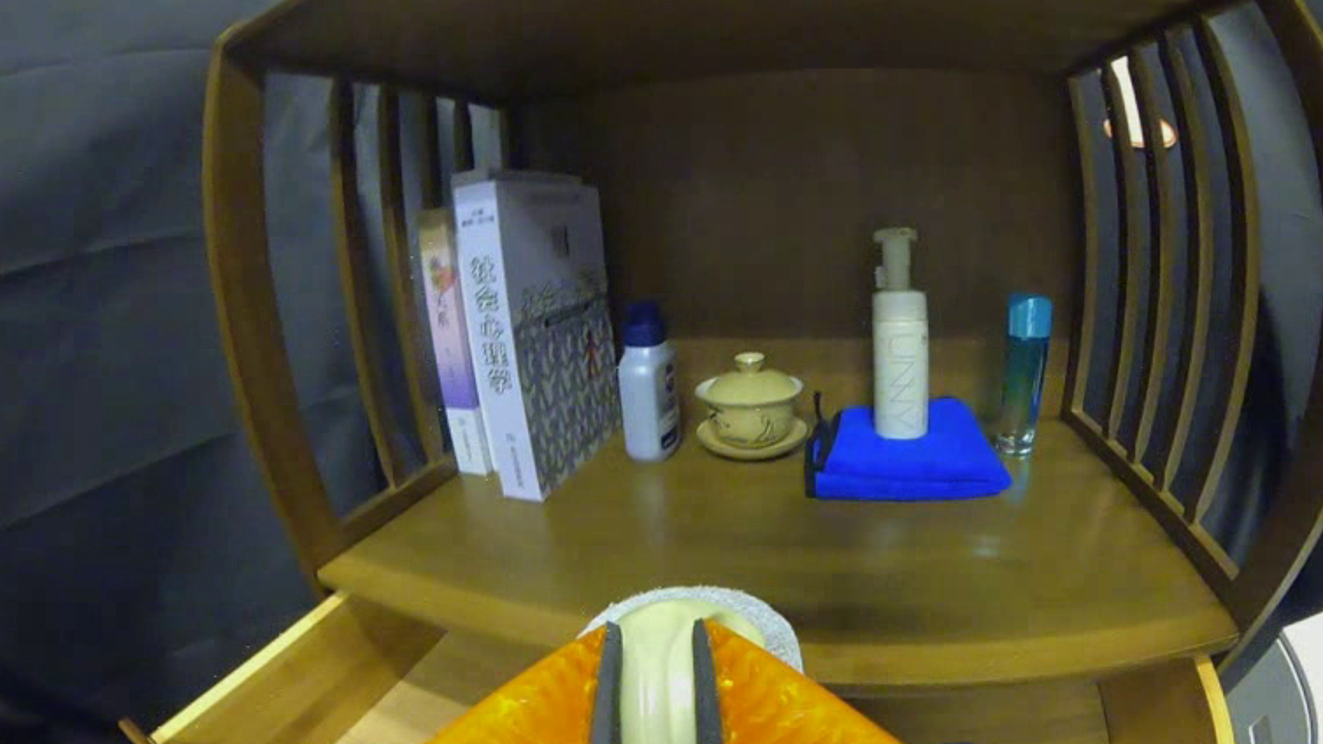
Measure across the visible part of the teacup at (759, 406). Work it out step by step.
Real span ≈ 8.1 cm
Opposite edges: (697, 406), (802, 406)
Apparent span = 802 - 697 = 105 px
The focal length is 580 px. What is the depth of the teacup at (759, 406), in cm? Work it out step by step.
Distance from the camera = focal length · real span / apparent span = 580 · 8.1 / 105 = 44.7 cm
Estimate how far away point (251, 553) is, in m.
0.76
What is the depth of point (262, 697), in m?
0.22
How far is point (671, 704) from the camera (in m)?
0.11
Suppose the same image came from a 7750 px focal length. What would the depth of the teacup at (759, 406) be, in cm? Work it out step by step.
Distance from the camera = focal length · real span / apparent span = 7750 · 8.1 / 105 = 597.9 cm
